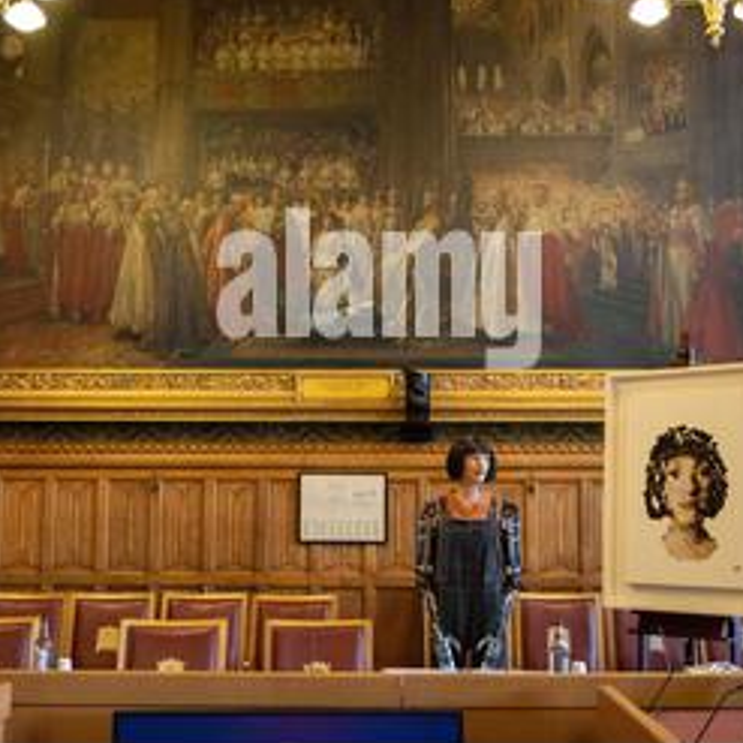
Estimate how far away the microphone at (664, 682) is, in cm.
397.9
